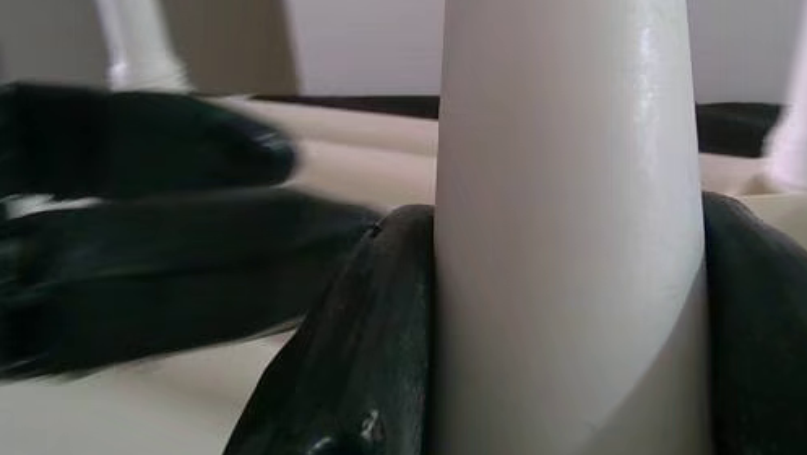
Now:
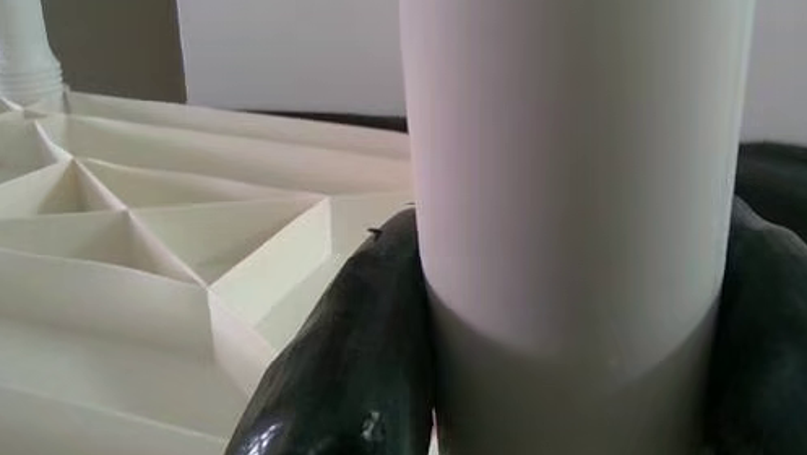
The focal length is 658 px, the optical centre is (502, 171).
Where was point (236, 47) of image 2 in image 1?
[349, 34]
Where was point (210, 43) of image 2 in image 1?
[324, 30]
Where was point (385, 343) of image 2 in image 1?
on the gripper
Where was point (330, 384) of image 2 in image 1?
on the gripper
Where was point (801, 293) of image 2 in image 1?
on the gripper
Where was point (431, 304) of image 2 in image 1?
on the gripper
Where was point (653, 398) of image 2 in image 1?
on the gripper
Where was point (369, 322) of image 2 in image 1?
on the gripper
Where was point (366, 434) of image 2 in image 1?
on the gripper
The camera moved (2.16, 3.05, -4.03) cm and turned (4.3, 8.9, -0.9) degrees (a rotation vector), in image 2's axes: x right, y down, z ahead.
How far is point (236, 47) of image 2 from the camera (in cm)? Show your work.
Same point in image 1: (349, 34)
Lens distortion: small
Corrected for the turn = (349, 34) rotated by (-4.3, -8.9, 0.9) degrees = (241, 76)
Disparity in y = 76 - 47 = 29 px
Pixels from centre = 76 - 171 = -95 px
Depth = (focal length × move down - pixels from centre × move ahead) / disparity = (658 × 3.05 - (-95) × (-4.03)) / 29 = (2006.9 - 382.85) / 29 = 1624.05 / 29 = 56.0 cm
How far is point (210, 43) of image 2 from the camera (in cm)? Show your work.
Same point in image 1: (324, 30)
Lens distortion: small
Corrected for the turn = (324, 30) rotated by (-4.3, -8.9, 0.9) degrees = (214, 71)
Disparity in y = 71 - 43 = 28 px
Pixels from centre = 71 - 171 = -100 px
Depth = (focal length × move down - pixels from centre × move ahead) / disparity = (658 × 3.05 - (-100) × (-4.03)) / 28 = (2006.9 - 403) / 28 = 1603.9 / 28 = 57.3 cm
